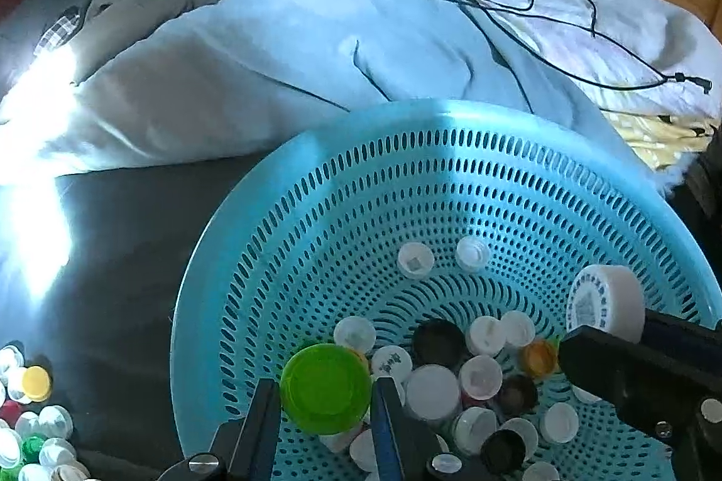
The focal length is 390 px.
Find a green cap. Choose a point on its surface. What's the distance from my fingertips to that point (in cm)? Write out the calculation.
Where the fingertips would meet: at (320, 395), depth ≈ 13.1 cm
Green cap: at (325, 383), depth ≈ 11.7 cm
Forward = object depth − fingertip depth = 11.7 − 13.1 = -1.4 cm
Right of the fingertips ≈ 0.2 cm
Down from the fingertips ≈ -0.7 cm
Distance = √(forward² + right² + down²) = √((-1.4)² + 0.2² + (-0.7)²) = 1.6 cm
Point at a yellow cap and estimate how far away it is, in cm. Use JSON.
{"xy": [35, 380], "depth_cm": 25.9}
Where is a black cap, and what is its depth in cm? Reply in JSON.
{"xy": [503, 454], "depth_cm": 21.5}
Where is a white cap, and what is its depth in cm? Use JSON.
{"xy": [433, 386], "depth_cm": 24.2}
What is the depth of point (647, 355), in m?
0.067
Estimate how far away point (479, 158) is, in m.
0.281
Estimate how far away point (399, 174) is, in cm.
28.8
